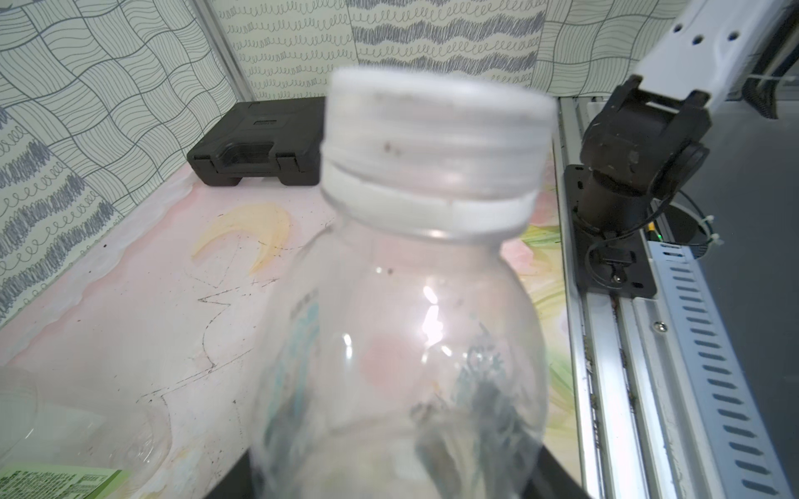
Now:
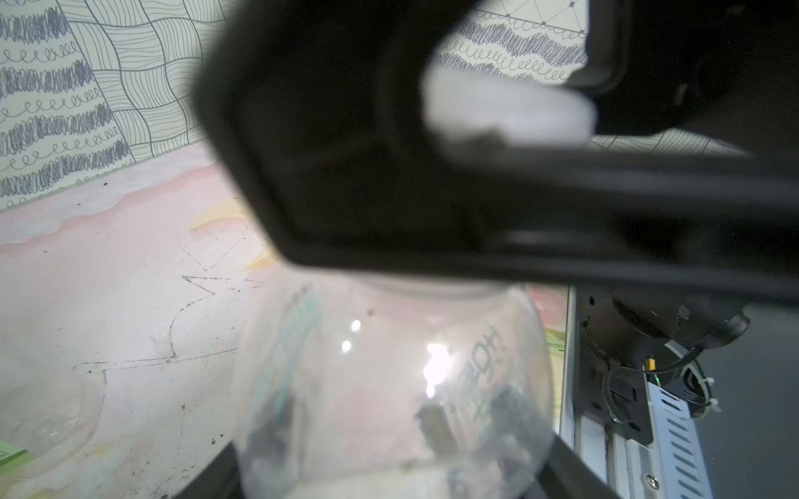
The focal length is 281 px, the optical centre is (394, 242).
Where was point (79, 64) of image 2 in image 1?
[32, 145]
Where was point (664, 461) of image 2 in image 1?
[671, 305]
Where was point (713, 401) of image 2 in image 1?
[714, 236]
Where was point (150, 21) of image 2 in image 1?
[77, 77]
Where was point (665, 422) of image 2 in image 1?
[669, 271]
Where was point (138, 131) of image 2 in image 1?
[114, 187]
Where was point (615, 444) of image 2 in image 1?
[622, 306]
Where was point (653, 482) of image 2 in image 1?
[661, 326]
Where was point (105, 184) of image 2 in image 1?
[105, 245]
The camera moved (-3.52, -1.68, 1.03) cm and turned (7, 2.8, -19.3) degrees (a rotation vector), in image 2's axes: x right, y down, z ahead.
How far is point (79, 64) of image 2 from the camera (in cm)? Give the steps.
Same point in image 1: (32, 145)
Lens distortion: small, but non-square pixels can throw off triangulation
Estimated depth ~ 40.3 cm
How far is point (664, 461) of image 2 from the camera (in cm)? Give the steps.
Same point in image 1: (671, 305)
Lens distortion: small, but non-square pixels can throw off triangulation
Estimated depth ~ 27.0 cm
